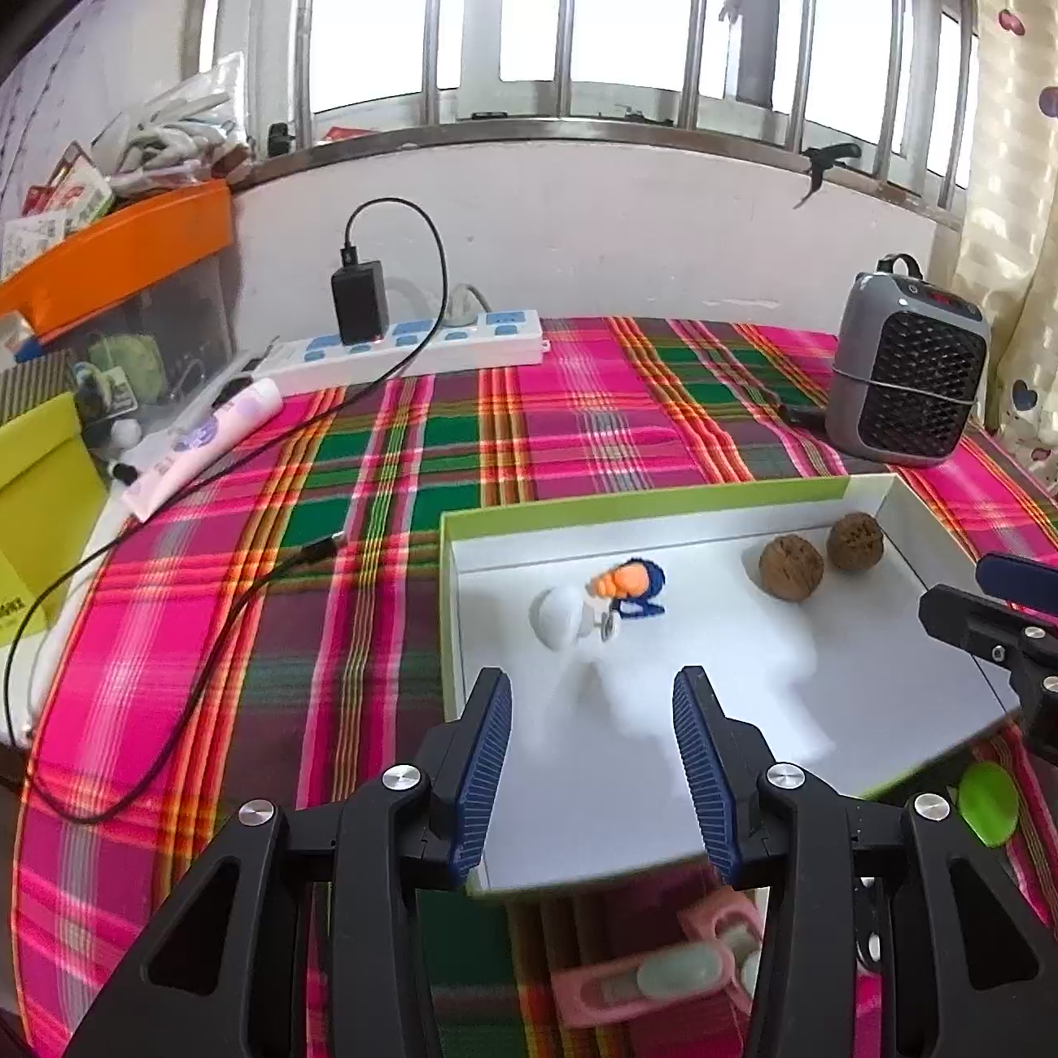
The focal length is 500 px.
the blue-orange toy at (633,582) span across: 3.1 cm
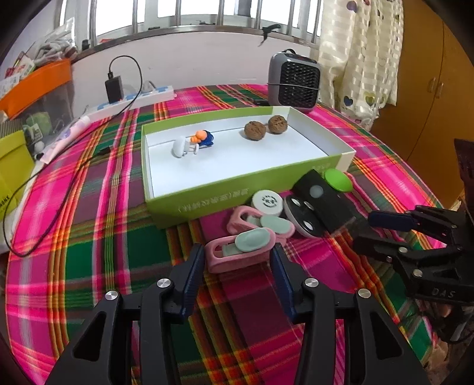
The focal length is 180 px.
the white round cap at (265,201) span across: 2.6 cm
